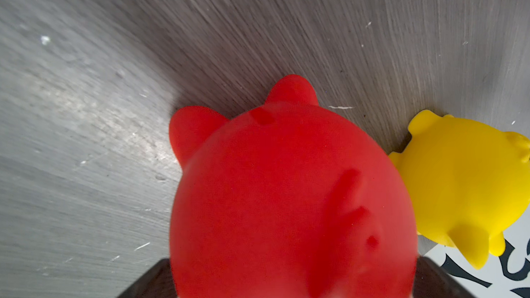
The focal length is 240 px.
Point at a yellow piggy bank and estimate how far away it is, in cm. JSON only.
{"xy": [465, 168], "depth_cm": 18.9}
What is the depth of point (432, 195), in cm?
20.4
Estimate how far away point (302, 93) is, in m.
0.13
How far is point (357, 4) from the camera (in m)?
0.14
